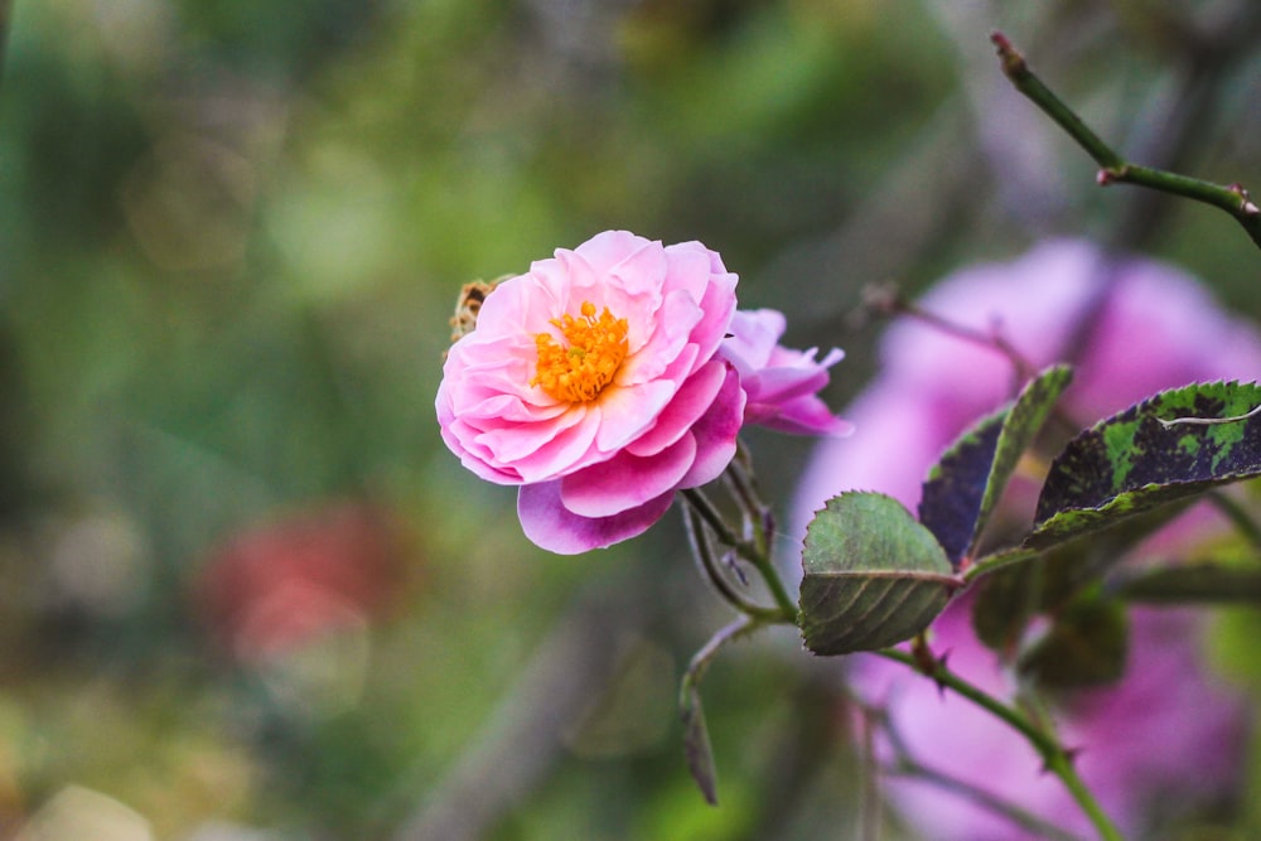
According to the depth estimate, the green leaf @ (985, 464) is 32.6 centimetres from the camera.
